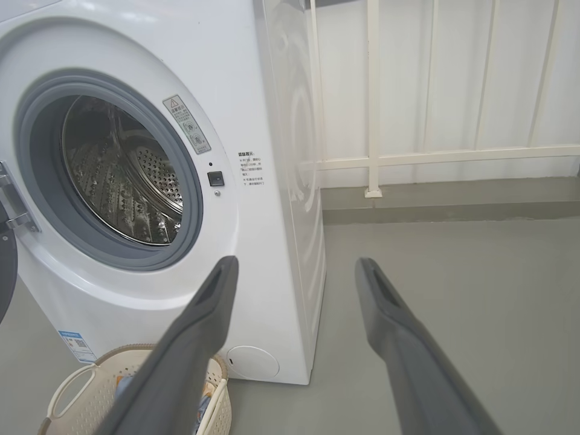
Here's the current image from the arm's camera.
Locate the white railing with one point. Not visible? Then just say 'not visible'.
(475, 151)

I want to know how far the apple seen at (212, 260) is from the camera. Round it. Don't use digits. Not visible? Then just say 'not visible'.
not visible

I need to know which of pixel (351, 255) and pixel (28, 192) is farther from the camera.
pixel (351, 255)

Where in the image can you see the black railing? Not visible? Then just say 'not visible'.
not visible

Out of pixel (396, 208) and pixel (150, 82), which one is the farther away?
pixel (396, 208)

